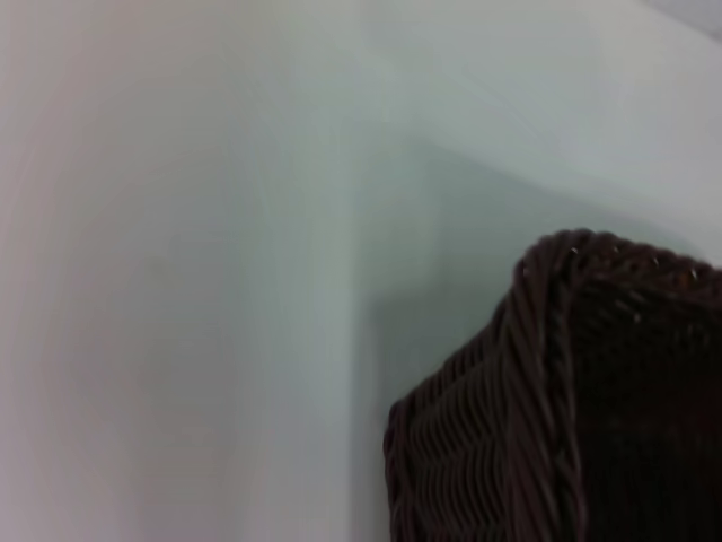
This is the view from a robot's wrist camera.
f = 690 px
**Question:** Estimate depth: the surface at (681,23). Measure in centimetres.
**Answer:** around 39.3 cm

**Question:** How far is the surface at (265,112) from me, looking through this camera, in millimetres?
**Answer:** around 272 mm

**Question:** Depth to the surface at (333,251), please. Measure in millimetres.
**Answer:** around 271 mm

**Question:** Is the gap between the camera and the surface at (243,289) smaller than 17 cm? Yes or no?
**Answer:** no

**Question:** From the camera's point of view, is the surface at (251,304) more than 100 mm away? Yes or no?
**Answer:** yes

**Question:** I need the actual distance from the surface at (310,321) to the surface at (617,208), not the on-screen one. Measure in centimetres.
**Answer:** around 17.8 cm

